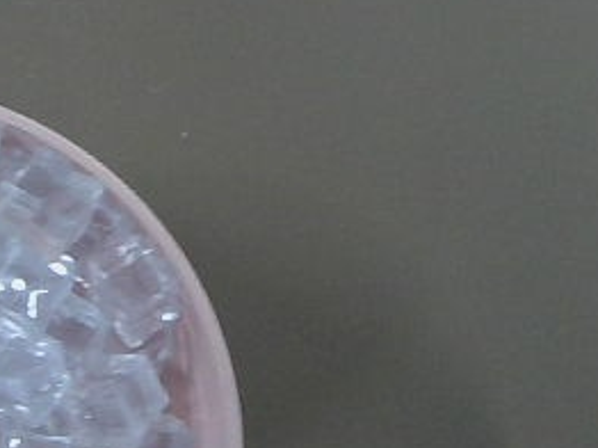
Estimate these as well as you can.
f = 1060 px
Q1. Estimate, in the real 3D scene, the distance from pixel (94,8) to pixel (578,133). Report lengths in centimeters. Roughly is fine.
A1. Just about 18cm.

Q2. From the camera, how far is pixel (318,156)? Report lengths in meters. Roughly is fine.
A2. 0.38m, roughly.

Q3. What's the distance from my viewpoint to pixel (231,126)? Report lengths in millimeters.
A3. 380mm, roughly.

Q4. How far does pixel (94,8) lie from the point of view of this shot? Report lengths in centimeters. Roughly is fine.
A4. About 38cm.

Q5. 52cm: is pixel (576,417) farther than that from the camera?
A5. nope

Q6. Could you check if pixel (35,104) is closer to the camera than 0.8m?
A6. yep

